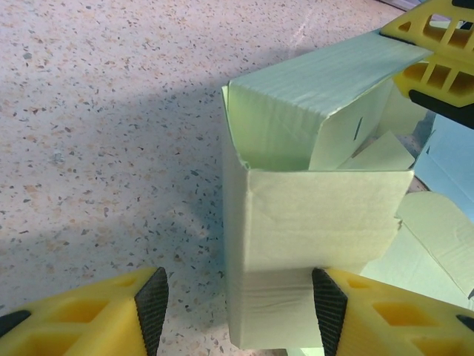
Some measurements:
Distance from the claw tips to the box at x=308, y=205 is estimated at 3.7 cm.
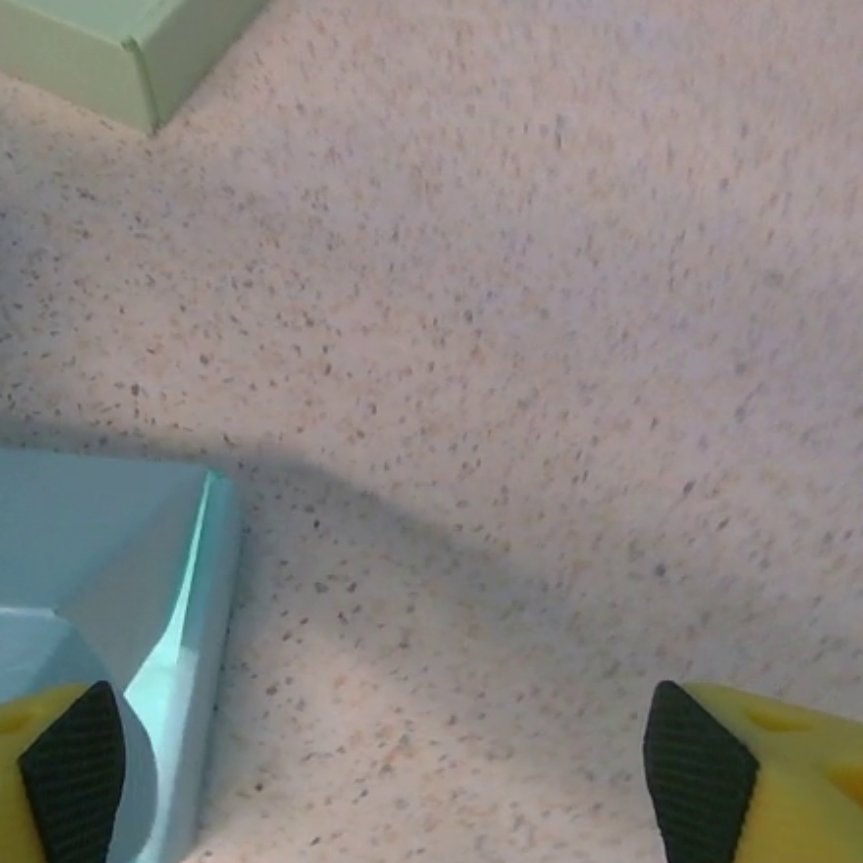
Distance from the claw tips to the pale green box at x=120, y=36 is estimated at 28.3 cm.
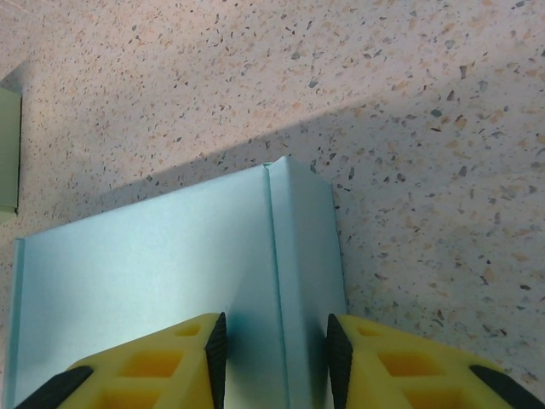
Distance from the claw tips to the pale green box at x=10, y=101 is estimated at 31.1 cm.
